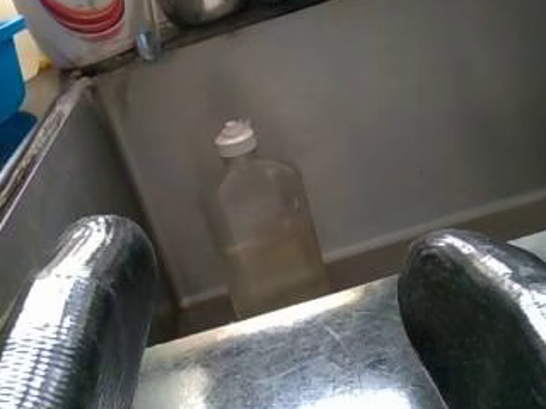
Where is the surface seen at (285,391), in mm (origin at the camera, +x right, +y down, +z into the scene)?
(2, 33, 121)

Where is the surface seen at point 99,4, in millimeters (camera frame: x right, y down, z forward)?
(-136, -158, 530)

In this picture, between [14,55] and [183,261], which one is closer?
[14,55]

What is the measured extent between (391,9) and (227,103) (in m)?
0.154

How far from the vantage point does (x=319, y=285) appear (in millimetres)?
591

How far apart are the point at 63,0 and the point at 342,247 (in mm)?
325

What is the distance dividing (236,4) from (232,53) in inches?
1.54

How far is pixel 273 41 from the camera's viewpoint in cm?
56.1

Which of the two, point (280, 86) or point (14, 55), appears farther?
point (280, 86)

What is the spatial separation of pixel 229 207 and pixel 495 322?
0.460 metres

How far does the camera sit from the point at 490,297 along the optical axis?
7.9 centimetres

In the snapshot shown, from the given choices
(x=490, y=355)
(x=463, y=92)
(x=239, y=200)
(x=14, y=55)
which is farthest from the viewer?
(x=463, y=92)

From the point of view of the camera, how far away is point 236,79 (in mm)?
569

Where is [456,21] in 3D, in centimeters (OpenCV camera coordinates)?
(15.1, -15.2, 57.1)

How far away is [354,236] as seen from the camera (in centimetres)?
63.8

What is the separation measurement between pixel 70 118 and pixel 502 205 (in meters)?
0.401

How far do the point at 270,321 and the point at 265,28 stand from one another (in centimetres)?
44.6

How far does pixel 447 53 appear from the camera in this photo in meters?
0.581

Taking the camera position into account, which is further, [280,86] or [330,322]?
[280,86]

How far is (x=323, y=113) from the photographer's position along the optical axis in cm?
59.0

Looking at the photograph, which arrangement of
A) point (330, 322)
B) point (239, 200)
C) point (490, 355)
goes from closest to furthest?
1. point (490, 355)
2. point (330, 322)
3. point (239, 200)

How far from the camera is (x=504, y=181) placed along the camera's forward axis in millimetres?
634

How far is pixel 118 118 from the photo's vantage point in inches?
22.24
